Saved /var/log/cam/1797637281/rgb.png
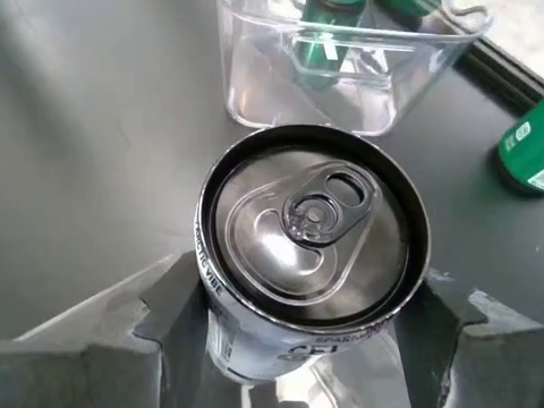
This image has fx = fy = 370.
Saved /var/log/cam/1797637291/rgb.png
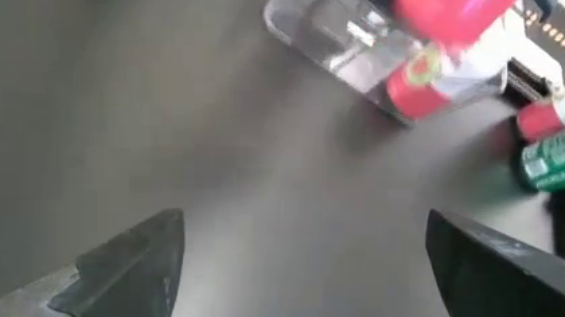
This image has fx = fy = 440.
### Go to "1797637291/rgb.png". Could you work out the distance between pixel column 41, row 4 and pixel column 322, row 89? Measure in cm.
27.8

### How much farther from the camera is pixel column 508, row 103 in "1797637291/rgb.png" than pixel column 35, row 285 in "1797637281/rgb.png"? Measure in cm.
45.1

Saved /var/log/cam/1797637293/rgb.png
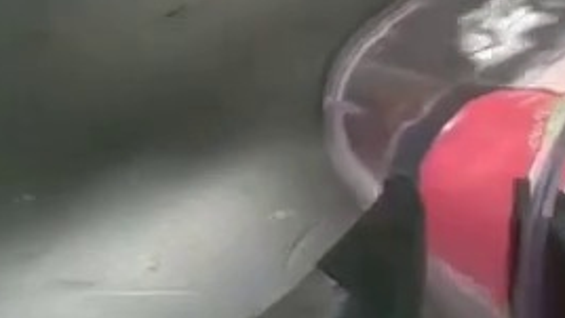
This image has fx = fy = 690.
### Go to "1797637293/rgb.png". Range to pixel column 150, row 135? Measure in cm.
15.7

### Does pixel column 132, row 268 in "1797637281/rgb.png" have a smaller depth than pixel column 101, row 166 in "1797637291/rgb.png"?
yep

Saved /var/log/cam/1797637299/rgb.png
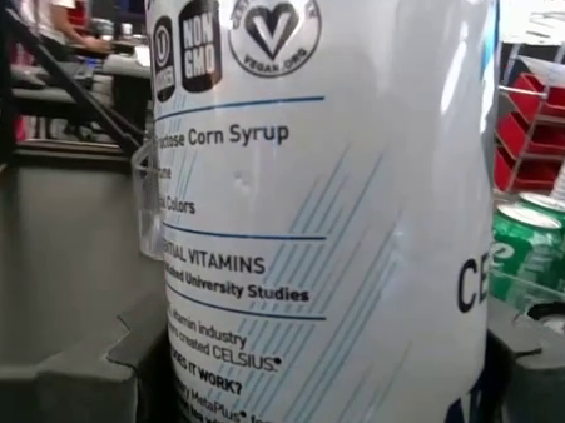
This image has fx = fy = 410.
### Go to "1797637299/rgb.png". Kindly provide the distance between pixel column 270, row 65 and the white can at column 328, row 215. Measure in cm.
2.1

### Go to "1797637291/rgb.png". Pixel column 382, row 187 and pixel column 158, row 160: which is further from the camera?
pixel column 382, row 187

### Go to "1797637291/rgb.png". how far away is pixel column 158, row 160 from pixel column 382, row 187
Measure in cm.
23.6

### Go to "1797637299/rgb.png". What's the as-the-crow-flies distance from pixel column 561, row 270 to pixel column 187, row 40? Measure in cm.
43.8

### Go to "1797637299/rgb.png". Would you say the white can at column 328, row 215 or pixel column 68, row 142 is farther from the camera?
pixel column 68, row 142

